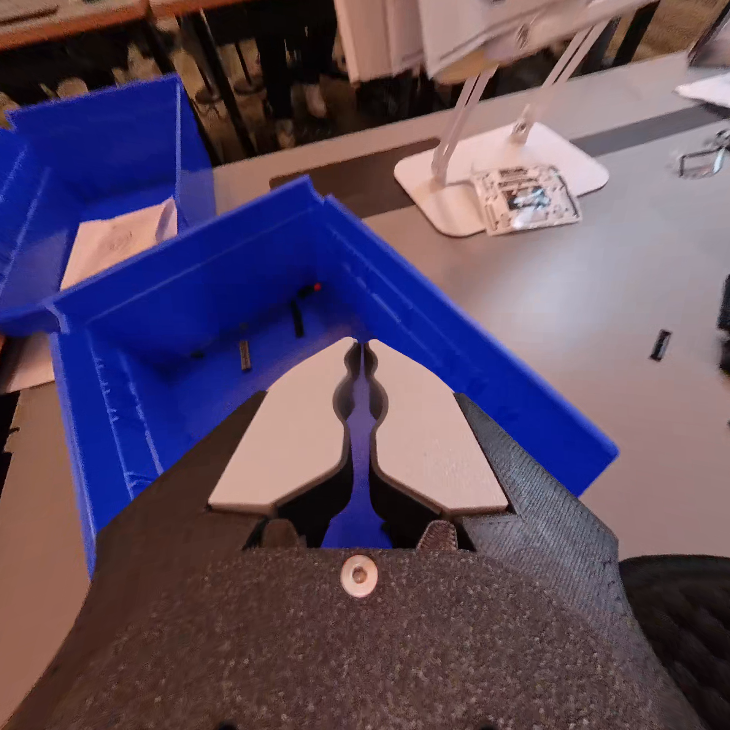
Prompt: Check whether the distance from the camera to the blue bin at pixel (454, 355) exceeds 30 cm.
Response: no

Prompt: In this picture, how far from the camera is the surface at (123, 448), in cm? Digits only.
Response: 18.3

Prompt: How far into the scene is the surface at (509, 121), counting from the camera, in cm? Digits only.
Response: 44.7

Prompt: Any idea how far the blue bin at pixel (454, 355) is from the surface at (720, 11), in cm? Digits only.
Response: 69.3

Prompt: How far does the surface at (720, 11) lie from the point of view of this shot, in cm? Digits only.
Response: 42.7

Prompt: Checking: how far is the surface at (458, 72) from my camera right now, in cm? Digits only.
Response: 22.1

